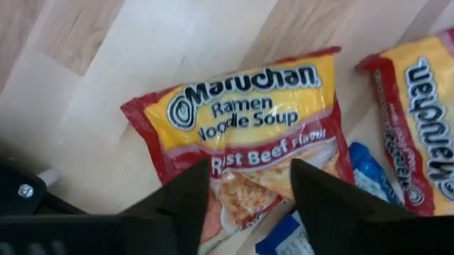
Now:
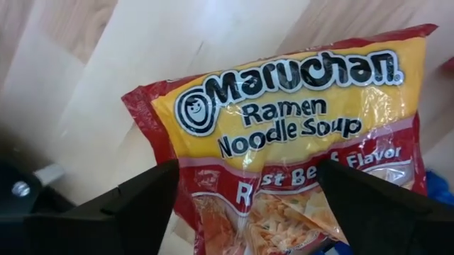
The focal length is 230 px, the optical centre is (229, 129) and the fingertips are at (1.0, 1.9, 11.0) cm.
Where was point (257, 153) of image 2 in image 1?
[222, 136]
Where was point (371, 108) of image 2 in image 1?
[302, 103]
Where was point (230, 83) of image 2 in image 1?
[202, 90]
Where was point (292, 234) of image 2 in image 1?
[255, 197]
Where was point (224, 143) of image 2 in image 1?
[201, 132]
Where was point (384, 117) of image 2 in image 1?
[311, 109]
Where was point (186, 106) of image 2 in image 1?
[176, 110]
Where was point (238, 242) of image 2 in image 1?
[216, 203]
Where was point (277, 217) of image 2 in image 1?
[242, 186]
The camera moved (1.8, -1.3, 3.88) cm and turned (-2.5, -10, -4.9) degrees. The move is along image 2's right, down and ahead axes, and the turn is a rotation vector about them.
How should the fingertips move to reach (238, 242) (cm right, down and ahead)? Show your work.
Match in image 1: (216, 203)
Lens distortion: small
With the camera's turn undone = (216, 203) rotated by (2.5, 10, 4.9) degrees = (250, 193)
Disparity in y = 193 - 242 = -49 px
Pixels from centre = 193 - 129 = 64 px
Depth = (focal length * move down - pixels from centre * move ahead) / disparity = (230 * (-1.3) - 64 * 3.88) / (-49) = (-299 - 248.32) / (-49) = -547.32 / (-49) = 11.2 cm
Right of the camera = (x - centre x) * depth / focal length = (238 - 229) * 11.2 / 230 = 0.4 cm
Down from the camera = (y - centre y) * depth / focal length = (242 - 129) * 11.2 / 230 = 5.5 cm
Offset = (right, down, depth) - fingertips = (0.4, 5.5, 11.2) - (1.0, 1.9, 11.0) = (-0.6, 3.6, 0.2) cm
If I closed now, would that point be between the fingertips? no
